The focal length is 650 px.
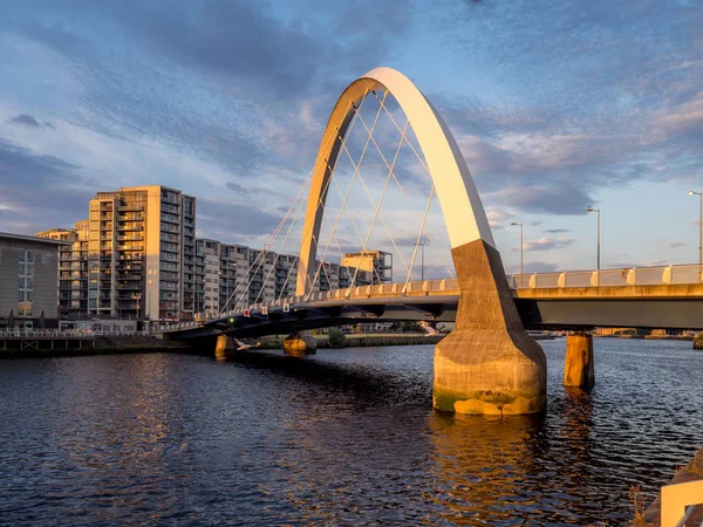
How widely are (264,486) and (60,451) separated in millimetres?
11051

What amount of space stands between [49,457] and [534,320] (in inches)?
1106

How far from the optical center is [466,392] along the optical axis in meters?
36.9

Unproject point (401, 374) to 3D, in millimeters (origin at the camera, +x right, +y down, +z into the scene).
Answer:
(5414, 12038, 70500)

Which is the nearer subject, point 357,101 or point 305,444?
point 305,444

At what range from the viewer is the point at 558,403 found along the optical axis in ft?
142

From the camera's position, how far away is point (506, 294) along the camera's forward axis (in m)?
38.6

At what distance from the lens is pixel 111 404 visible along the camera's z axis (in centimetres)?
4341

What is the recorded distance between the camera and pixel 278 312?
3061 inches

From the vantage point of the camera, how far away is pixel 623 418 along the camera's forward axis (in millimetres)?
37938

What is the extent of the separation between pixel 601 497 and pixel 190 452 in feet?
55.8

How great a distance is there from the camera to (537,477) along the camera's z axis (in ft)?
79.9

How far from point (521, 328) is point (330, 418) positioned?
1264 cm

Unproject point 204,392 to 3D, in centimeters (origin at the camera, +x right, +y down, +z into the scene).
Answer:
(-1154, 1016, 5091)

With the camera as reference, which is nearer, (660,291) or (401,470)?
(401,470)

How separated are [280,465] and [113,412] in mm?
17932

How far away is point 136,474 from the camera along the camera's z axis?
24.7 meters

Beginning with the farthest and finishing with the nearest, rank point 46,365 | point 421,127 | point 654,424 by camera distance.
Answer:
point 46,365, point 421,127, point 654,424

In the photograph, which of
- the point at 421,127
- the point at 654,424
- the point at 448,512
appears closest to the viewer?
the point at 448,512

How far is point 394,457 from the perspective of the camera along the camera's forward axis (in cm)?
2752

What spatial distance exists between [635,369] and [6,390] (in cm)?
6800

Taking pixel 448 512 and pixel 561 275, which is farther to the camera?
pixel 561 275

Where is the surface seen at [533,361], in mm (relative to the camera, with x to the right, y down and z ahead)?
(10133, 5441, 36062)
